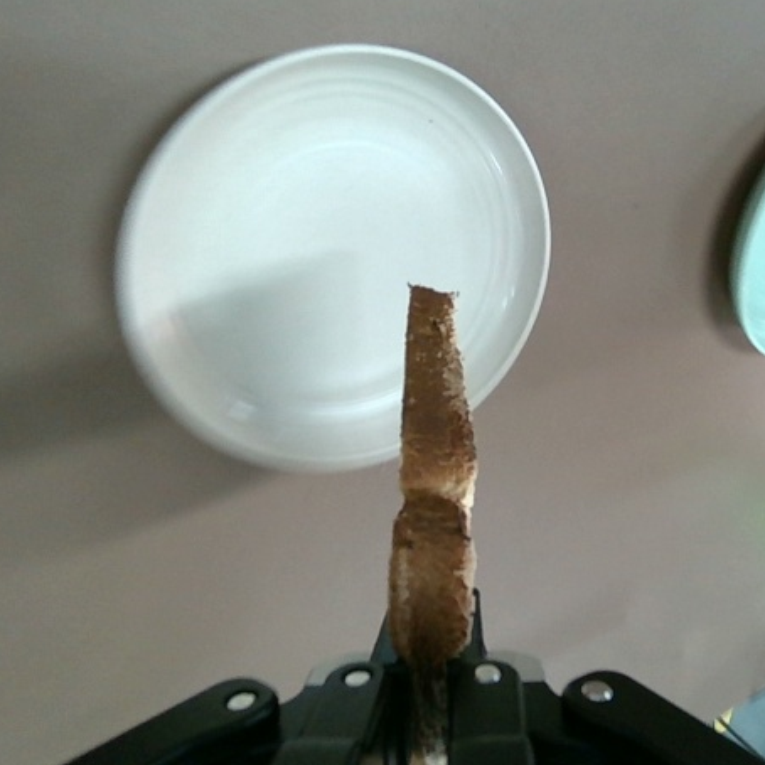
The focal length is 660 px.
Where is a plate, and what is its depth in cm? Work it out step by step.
Pixel: (344, 174)
Opposite edges: (142, 370), (523, 138)
Size in the image = √((523 − 142)² + (370 − 138)²) = 446 px
Physical size ≈ 19.8 cm
Depth = focal length × physical size / size in the image = 660 × 19.8 / 446 = 29.3 cm
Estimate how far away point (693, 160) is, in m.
0.39
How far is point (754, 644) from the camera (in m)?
0.81
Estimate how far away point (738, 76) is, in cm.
38.1
